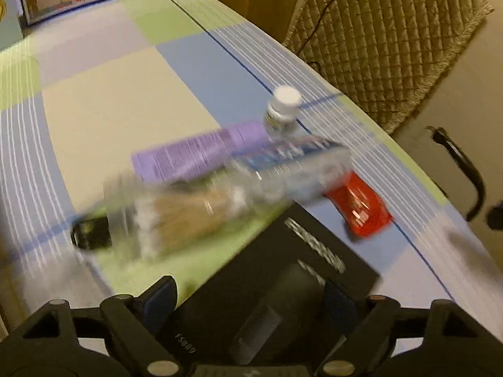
0.4 inches: is the white cap at (284,102) wider than that?
yes
Can you estimate how wide the red snack packet actually is? Use a full sentence.
The red snack packet has a width of 1.8 inches.
How far away from the viewer does the red snack packet sit? Use a full sentence.
Measured from the camera, the red snack packet is 8.5 inches away.
closest to cam between the white cap at (284,102) and the quilted cover? Use a full sentence.
The nearer to the camera, of the white cap at (284,102) and the quilted cover, is the white cap.
